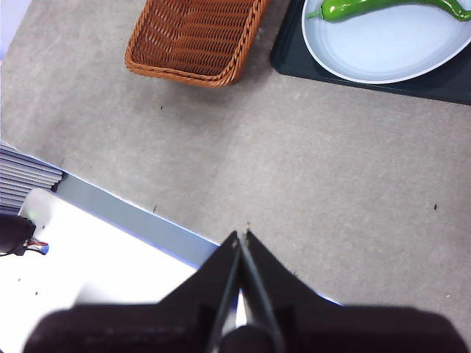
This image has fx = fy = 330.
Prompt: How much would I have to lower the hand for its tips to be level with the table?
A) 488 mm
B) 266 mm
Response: B) 266 mm

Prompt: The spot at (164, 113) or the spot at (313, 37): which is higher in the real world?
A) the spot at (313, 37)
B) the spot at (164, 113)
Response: A) the spot at (313, 37)

